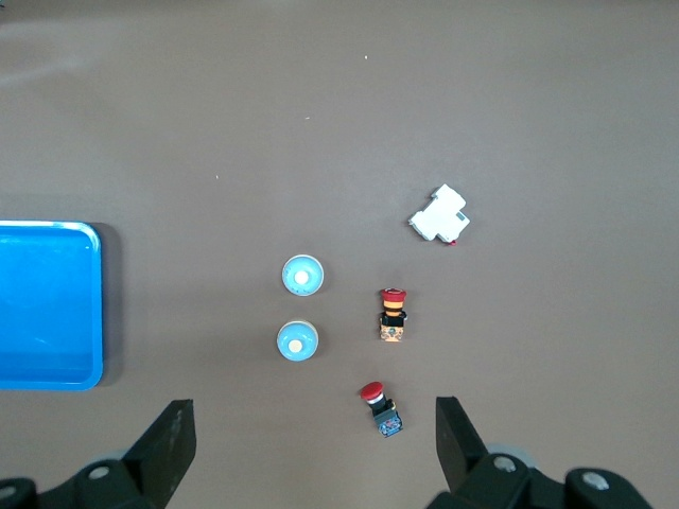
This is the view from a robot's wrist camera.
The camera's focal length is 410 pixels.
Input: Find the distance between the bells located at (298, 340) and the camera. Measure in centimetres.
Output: roughly 61.5 cm
